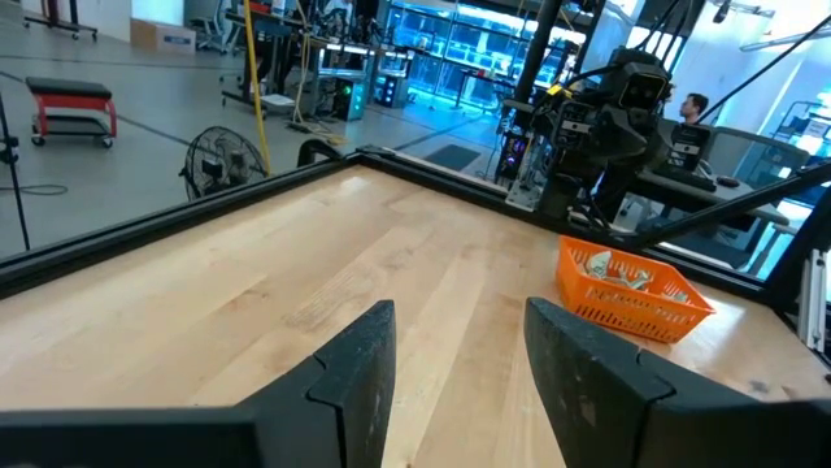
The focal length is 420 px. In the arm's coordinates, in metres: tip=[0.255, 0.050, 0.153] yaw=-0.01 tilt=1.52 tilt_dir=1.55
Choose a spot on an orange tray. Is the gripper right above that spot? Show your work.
Orange tray: pixel (639, 312)
Where the gripper would land: below the image
Gap right in the image ≈ 0.263 m
Gap up in the image ≈ 0.289 m
Image right, in the arm's axes = (cos(yaw), sin(yaw)) = (cos(-0.01), sin(-0.01)) = (1.000, -0.010)
Image up, in the arm's axes = (-sin(yaw), cos(yaw)) = (0.010, 1.000)
Move = gap right × image right + gap up × image up = 0.263 × (1.000, -0.010) + 0.289 × (0.010, 1.000) = (0.266, 0.286) m
Goal = tip + move = (0.255, 0.050) + (0.266, 0.286) = (0.521, 0.336) m
Distance to move = √(0.266² + 0.286²) = 0.391 m
Lined up (within 0.02 m)? 0.391 ≥ 0.02, so no
